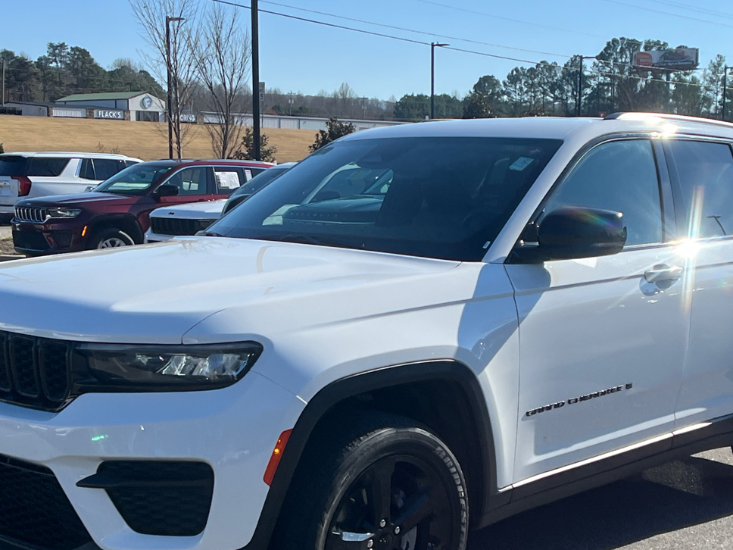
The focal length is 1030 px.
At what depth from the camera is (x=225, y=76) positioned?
1253 inches

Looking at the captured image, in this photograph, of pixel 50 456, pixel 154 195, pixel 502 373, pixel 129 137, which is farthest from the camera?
pixel 129 137

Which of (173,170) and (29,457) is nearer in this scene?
(29,457)

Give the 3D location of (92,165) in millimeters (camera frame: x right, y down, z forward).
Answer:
(-5868, -2333, 22533)

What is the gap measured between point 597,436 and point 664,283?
735 millimetres

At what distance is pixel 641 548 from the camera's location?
4.50 meters

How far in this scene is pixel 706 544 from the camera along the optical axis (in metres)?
4.56

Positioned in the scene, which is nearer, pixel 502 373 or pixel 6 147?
pixel 502 373

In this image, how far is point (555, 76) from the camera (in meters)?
64.5

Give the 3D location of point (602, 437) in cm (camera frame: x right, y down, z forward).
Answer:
(95, 66, 411)

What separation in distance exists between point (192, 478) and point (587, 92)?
60.9 m

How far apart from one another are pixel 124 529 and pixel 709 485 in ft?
12.0

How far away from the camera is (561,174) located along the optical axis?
13.5 ft

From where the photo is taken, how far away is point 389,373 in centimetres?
329

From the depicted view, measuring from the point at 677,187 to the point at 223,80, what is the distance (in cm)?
2833

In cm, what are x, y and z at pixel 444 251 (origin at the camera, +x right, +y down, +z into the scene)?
(29, -9, 385)

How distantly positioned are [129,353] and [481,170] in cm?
183

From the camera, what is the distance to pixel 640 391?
4241 mm

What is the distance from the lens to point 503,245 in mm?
3807

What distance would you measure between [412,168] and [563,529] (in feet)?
6.02

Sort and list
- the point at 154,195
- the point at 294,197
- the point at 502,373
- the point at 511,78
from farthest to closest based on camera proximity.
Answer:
the point at 511,78 > the point at 154,195 > the point at 294,197 > the point at 502,373

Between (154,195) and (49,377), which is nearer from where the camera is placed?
(49,377)

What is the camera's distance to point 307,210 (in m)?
4.61
